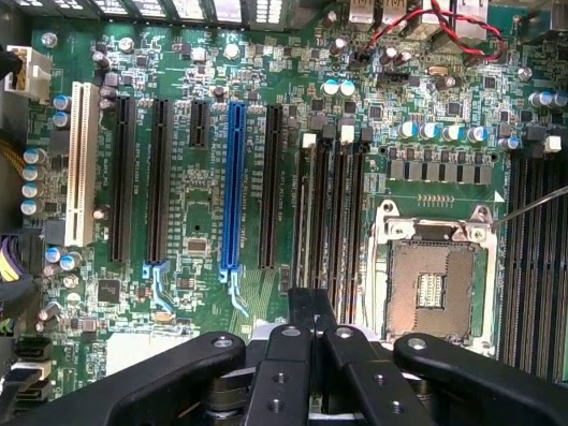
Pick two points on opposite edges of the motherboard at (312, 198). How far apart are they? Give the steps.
Real span: about 29.1 cm
Opposite edges: (22, 208), (542, 191)
Apparent span = sqrt((542 - 22)^2 + (208 - 191)^2) = 520 px
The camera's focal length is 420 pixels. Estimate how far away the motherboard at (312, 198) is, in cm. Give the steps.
Depth = focal length * real span / apparent span = 420 * 29.1 / 520 = 23.5 cm
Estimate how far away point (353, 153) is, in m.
0.237
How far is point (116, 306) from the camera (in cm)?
23.6
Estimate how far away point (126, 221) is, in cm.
23.2
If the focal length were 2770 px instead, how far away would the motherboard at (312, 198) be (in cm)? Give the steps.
Depth = focal length * real span / apparent span = 2770 * 29.1 / 520 = 155.0 cm
